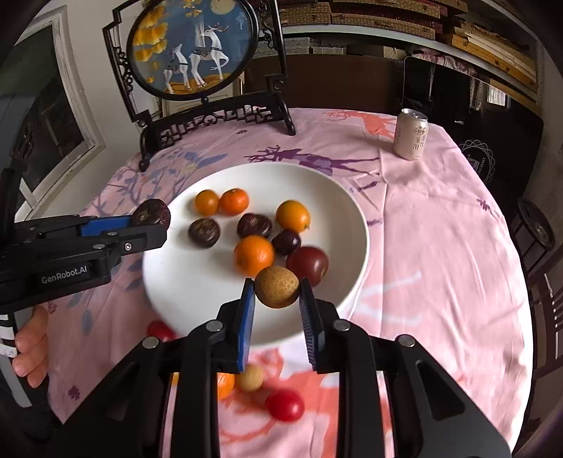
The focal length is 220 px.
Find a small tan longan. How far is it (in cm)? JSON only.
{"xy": [277, 286], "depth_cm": 10.9}
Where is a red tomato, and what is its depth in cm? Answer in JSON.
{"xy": [285, 405], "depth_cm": 12.2}
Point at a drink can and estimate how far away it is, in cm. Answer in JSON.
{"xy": [411, 134], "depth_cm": 30.9}
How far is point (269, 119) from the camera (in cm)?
49.3
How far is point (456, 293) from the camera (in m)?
0.17
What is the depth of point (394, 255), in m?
0.22
